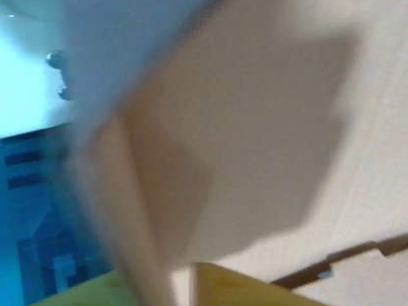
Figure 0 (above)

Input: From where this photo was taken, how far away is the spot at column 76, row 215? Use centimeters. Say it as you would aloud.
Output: Sixty-five centimetres
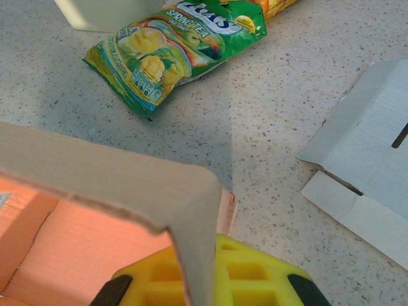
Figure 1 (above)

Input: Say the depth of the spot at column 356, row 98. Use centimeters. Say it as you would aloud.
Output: Twenty-two centimetres
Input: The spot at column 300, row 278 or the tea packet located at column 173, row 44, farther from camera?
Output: The tea packet located at column 173, row 44
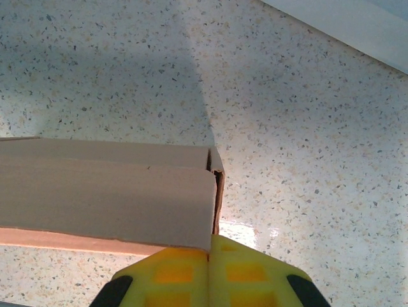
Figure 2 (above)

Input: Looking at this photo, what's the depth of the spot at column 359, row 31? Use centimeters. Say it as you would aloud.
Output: Nineteen centimetres
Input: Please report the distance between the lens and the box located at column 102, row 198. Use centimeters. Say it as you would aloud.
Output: Nine centimetres
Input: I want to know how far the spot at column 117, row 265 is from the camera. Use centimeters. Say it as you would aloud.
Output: Twenty-two centimetres
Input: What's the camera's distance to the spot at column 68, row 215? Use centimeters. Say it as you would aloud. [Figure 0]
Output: Sixty-five centimetres
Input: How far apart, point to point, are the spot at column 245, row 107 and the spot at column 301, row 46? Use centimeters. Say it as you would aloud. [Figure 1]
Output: Ten centimetres
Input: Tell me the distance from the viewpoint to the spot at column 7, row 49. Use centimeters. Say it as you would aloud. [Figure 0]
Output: Twenty-two centimetres
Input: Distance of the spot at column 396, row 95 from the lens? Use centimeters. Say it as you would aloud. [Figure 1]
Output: Twenty centimetres
